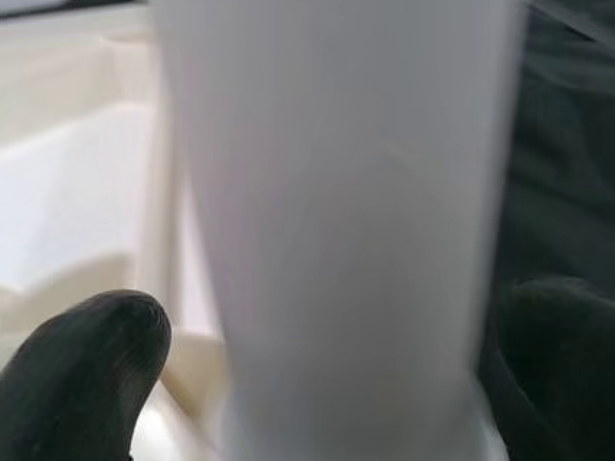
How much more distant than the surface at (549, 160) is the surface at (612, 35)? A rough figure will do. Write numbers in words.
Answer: thirteen centimetres
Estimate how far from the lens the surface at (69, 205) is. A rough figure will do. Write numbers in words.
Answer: twenty-four centimetres
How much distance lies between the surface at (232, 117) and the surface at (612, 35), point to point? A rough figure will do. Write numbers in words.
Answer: forty centimetres
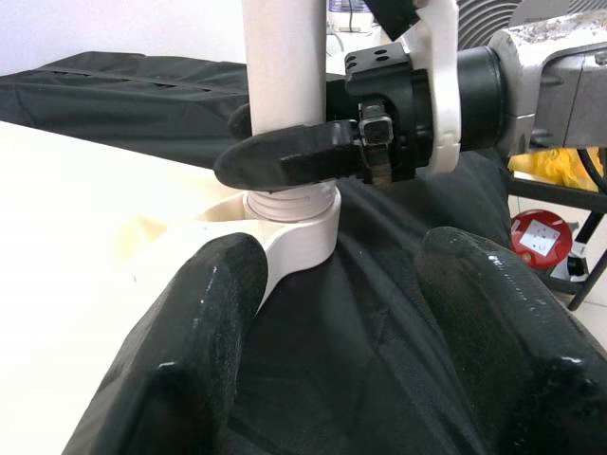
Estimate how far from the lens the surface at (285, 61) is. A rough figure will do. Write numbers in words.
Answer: seventeen centimetres
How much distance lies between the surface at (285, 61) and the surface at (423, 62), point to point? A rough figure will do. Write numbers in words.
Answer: six centimetres
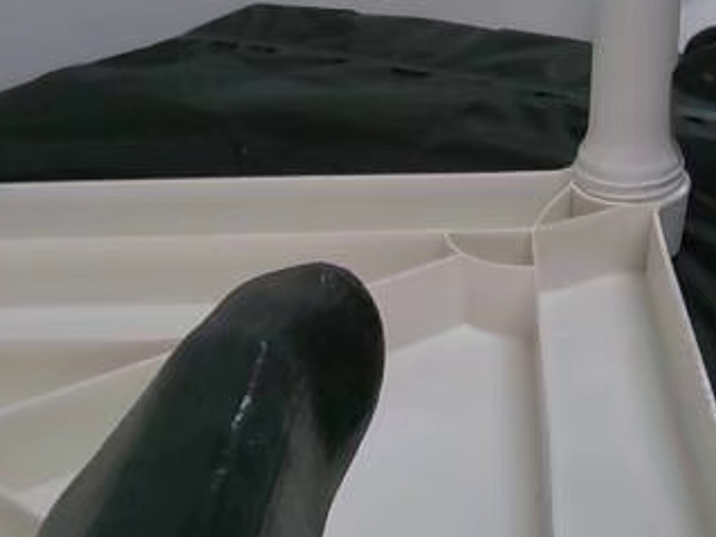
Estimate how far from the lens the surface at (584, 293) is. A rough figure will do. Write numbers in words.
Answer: thirty-one centimetres
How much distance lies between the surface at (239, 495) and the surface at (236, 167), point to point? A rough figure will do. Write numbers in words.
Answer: forty centimetres
